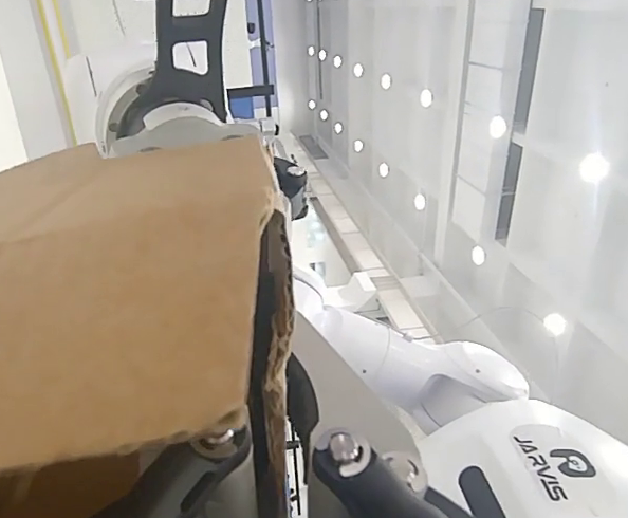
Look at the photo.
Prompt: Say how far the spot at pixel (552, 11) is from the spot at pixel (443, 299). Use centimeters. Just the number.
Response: 331

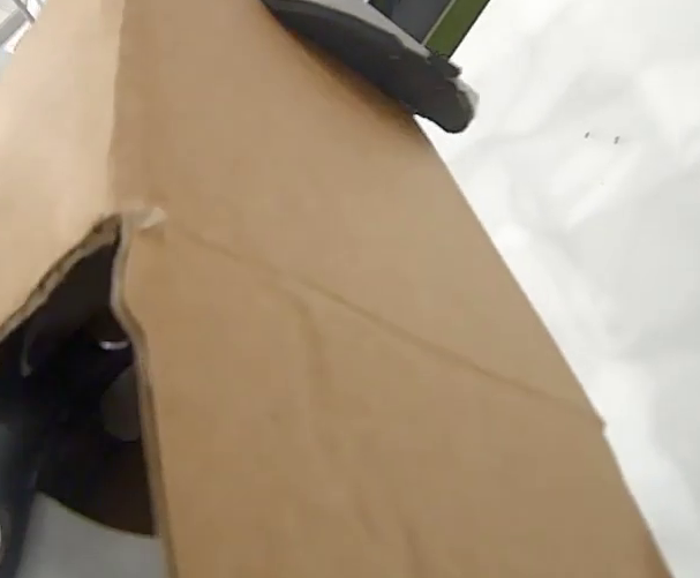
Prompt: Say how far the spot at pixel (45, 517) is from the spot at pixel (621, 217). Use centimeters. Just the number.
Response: 35

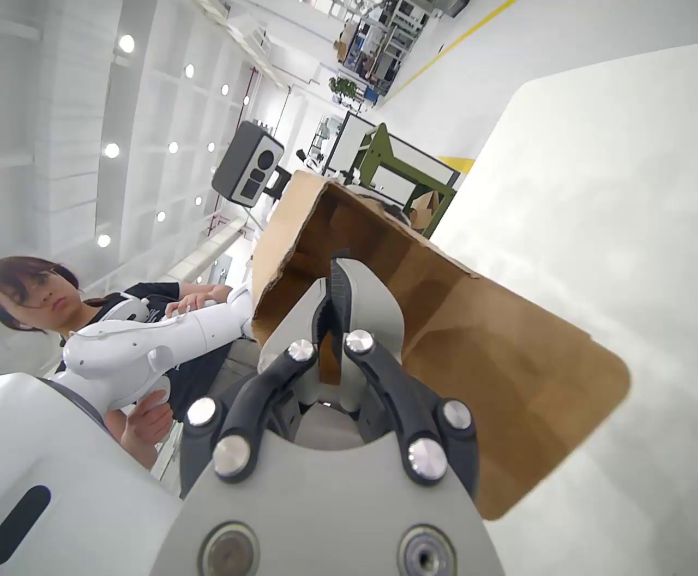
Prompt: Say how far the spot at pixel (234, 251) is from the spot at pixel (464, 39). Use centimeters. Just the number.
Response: 500

